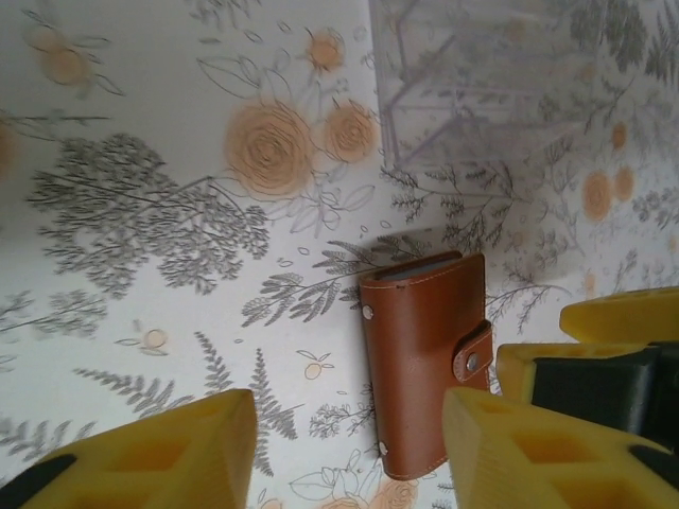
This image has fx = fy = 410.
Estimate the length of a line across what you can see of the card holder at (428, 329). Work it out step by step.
Actual span ~ 10.8 cm
Edge pixels: (420, 259), (442, 462)
Span in pixels = sqrt((442 - 420)**2 + (462 - 259)**2) = 204 px
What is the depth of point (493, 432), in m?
0.068
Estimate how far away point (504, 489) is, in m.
0.061
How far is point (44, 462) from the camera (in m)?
0.062
